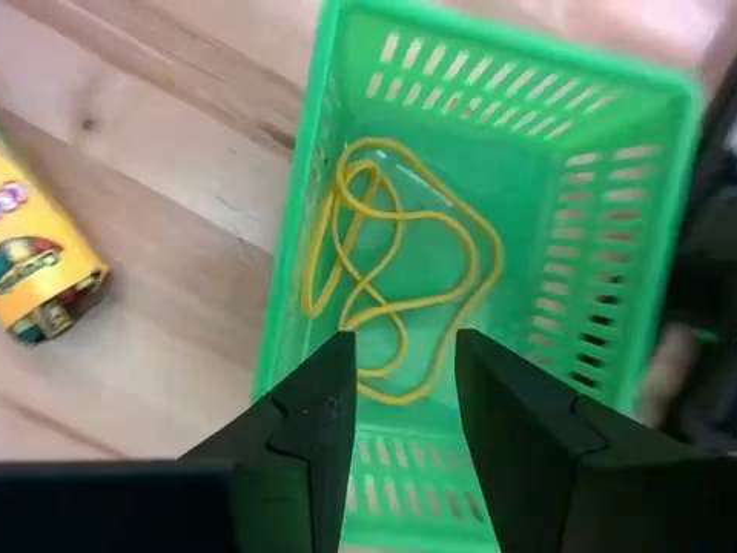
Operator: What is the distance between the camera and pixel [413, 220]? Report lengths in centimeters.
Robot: 19.2 cm.
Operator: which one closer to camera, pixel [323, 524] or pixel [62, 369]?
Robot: Pixel [323, 524].
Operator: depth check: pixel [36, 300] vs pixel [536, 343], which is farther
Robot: Pixel [536, 343].
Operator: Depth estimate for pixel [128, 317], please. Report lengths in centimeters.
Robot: 18.4 cm.
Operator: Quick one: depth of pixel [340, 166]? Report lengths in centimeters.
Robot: 18.1 cm.
